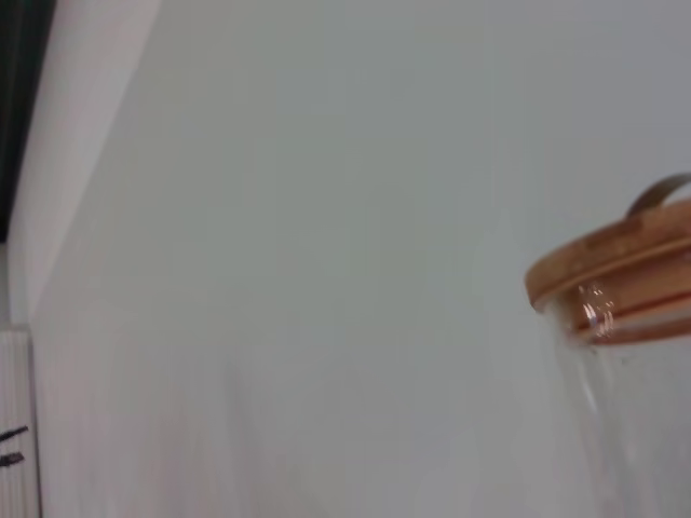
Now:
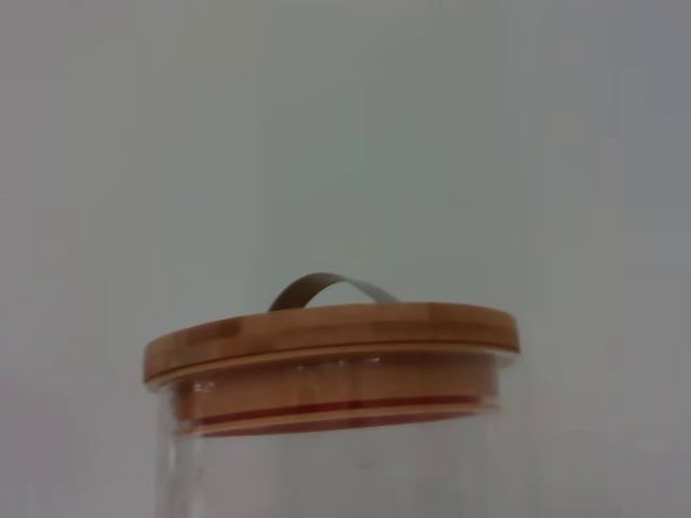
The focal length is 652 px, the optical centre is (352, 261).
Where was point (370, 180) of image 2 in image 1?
[670, 92]
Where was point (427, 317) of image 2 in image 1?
out of view
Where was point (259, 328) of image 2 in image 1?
[663, 219]
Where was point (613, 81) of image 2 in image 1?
out of view
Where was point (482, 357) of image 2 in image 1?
out of view
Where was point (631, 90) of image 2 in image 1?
out of view
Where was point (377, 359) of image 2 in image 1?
out of view
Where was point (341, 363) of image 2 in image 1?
out of view
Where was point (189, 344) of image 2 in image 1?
[589, 248]
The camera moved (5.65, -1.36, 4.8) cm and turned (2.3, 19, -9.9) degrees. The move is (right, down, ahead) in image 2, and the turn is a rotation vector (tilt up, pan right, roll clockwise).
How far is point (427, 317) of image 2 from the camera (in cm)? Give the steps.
Same point in image 1: out of view, so can't triangulate
Estimated depth ≈ 20.4 cm
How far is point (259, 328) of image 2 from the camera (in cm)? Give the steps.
Same point in image 1: (663, 219)
Lens distortion: small
With the camera's turn undone = (663, 219) rotated by (-2.3, -19, 9.9) degrees = (427, 279)
Parallax in x = 427 − 259 = 168 px
Pixels from centre = 427 − 352 = 75 px
Depth = (focal length × move right − pixels from centre × move ahead) / parallax = (652 × 5.65 − 75 × 4.8) / 168 = (3683.8 − 360) / 168 = 3323.8 / 168 = 19.8 cm
